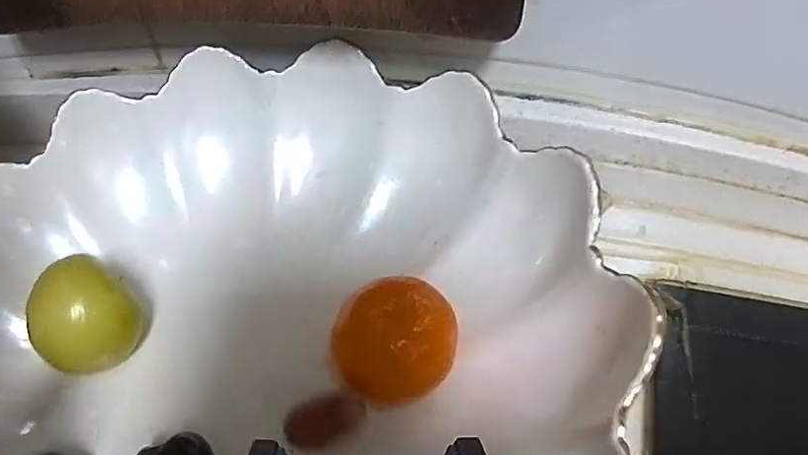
To bring the green fruit located at column 86, row 319 into the middle of the view after focusing on the orange fruit located at column 397, row 332, should I tell the operator to pan right or left? Return JSON.
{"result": "left"}
Switching this landscape shot to portrait by rotating it 90 degrees to the left, is the green fruit located at column 86, row 319 below or above the orange fruit located at column 397, row 332? Return JSON.
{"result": "below"}
